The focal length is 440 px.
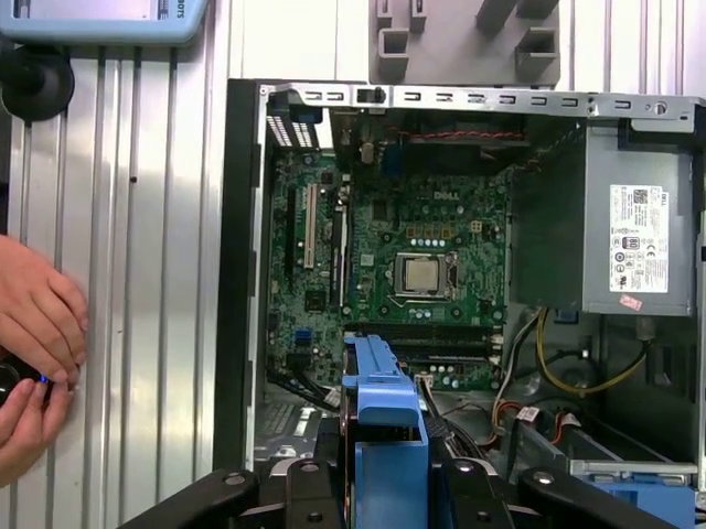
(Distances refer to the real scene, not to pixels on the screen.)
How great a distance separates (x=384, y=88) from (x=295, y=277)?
8.63 inches

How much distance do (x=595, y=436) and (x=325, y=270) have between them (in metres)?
0.29

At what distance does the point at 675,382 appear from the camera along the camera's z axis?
1.023 ft

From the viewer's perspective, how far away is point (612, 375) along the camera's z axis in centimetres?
43.5

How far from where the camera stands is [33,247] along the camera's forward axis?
1.565 ft

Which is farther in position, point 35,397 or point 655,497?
point 35,397

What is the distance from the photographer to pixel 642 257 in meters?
0.31

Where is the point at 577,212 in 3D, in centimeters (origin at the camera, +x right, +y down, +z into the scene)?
(17.0, -4.4, 32.7)

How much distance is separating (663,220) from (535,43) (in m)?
0.24

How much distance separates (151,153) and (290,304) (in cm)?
23.0

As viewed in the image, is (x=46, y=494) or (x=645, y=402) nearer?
(x=645, y=402)

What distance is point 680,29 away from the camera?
0.48 meters

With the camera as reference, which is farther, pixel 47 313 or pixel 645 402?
pixel 47 313

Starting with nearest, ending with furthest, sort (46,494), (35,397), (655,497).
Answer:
1. (655,497)
2. (35,397)
3. (46,494)

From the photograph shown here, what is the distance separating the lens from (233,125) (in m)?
0.30

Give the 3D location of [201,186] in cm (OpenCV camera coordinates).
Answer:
(-16.5, -9.3, 48.1)

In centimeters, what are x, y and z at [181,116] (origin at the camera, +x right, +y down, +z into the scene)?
(-18.8, -17.2, 48.2)

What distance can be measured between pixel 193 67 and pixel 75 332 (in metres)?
0.31

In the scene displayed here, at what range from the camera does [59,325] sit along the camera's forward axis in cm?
44.5

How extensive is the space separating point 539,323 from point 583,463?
155 millimetres

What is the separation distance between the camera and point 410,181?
0.46 m

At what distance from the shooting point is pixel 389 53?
457mm

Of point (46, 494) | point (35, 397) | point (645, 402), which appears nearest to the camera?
point (645, 402)
